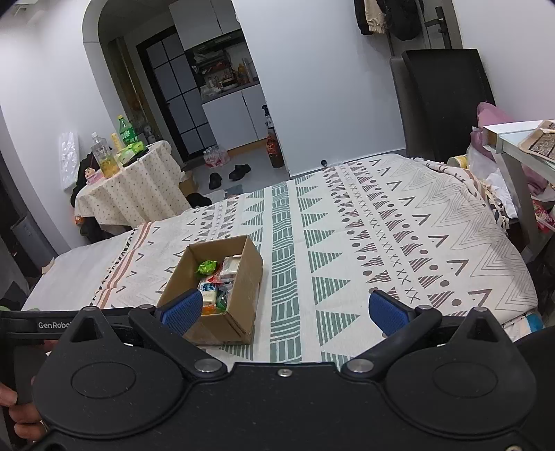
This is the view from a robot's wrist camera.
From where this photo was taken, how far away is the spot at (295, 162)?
I'd say 178.7 cm.
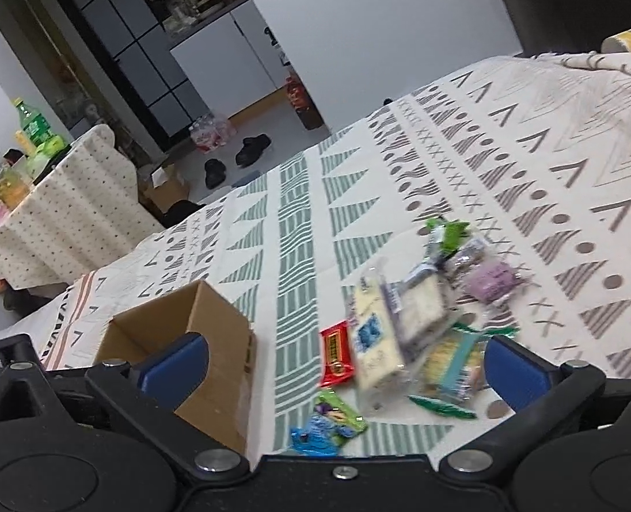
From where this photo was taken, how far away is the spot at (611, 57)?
I'd say 38.2 cm.
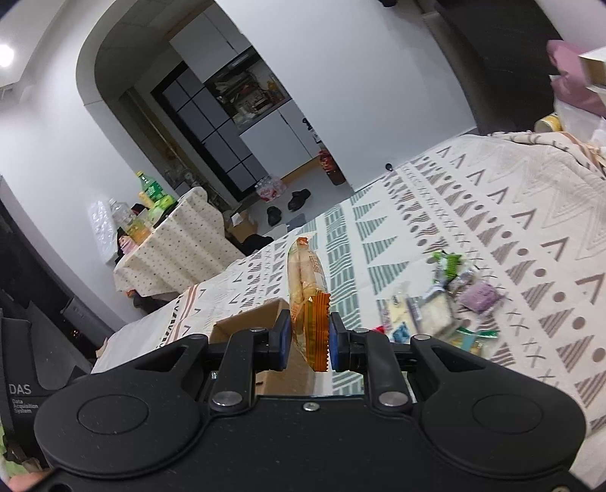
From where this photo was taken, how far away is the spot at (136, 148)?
I'd say 168.8 cm.
